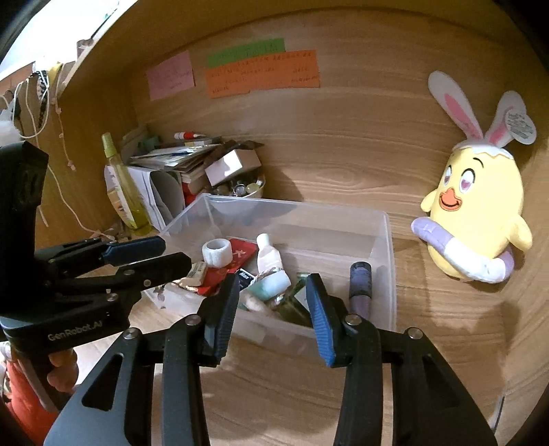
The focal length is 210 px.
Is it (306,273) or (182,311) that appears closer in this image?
(182,311)

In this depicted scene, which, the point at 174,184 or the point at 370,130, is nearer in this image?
the point at 370,130

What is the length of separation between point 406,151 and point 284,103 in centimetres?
20.9

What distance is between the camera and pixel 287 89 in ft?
0.93

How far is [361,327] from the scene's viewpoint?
0.07 metres

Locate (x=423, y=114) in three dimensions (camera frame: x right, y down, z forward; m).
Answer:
(0.224, -0.167, 0.218)

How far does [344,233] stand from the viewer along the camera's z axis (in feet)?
0.85

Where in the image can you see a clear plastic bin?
(389, 240)

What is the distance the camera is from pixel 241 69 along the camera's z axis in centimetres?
28.7

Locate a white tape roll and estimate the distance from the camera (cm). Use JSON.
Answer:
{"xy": [218, 253], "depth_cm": 25.6}

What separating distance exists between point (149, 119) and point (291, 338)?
0.55 m

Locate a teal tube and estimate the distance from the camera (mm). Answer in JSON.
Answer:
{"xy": [272, 283], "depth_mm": 220}

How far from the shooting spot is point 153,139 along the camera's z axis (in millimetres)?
426

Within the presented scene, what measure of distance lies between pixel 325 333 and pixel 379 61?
0.33 meters

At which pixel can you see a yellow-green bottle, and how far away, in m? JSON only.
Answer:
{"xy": [123, 185], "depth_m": 0.319}

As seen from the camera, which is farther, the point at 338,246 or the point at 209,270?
the point at 338,246

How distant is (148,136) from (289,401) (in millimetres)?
594

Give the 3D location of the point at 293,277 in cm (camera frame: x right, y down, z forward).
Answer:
(2.9, 6.2, 26.2)

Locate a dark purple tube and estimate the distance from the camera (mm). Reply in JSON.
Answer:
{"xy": [360, 286], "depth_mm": 204}

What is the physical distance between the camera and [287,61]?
10.00 inches

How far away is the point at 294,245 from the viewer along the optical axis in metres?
0.30

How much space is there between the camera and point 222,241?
28.1 centimetres

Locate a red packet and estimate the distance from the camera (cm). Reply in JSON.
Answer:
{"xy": [240, 252], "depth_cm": 29.4}
